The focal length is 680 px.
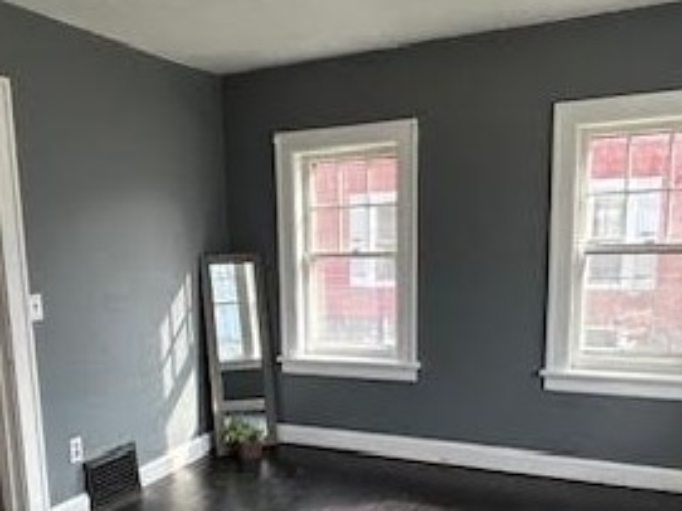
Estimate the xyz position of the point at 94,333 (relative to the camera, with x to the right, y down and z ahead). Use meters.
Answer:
(-1.34, 0.44, 3.63)

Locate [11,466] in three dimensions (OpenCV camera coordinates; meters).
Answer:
(-1.59, 1.02, 3.12)

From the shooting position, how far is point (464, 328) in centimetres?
410

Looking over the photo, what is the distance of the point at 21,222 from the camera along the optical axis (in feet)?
10.5

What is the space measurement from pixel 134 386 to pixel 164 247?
2.85 ft

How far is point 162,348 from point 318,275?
1.15 meters

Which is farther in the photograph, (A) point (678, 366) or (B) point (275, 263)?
(B) point (275, 263)

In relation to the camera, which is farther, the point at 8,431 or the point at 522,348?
the point at 522,348

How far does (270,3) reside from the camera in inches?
135

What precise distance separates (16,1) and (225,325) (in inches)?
86.3

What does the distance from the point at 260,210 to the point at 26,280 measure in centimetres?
180

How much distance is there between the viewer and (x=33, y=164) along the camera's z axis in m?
3.34

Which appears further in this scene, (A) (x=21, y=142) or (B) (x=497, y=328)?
(B) (x=497, y=328)

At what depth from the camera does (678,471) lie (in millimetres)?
3605

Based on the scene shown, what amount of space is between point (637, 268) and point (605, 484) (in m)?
1.23

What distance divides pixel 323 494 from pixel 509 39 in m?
2.74

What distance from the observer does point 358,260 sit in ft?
14.7

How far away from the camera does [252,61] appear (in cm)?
447

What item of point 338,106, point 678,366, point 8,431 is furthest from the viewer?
point 338,106

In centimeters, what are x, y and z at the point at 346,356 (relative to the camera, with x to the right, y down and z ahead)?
(3, 70, 451)

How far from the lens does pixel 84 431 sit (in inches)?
138

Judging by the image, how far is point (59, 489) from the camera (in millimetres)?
3318

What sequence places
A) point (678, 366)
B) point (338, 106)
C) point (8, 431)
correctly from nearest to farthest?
1. point (8, 431)
2. point (678, 366)
3. point (338, 106)
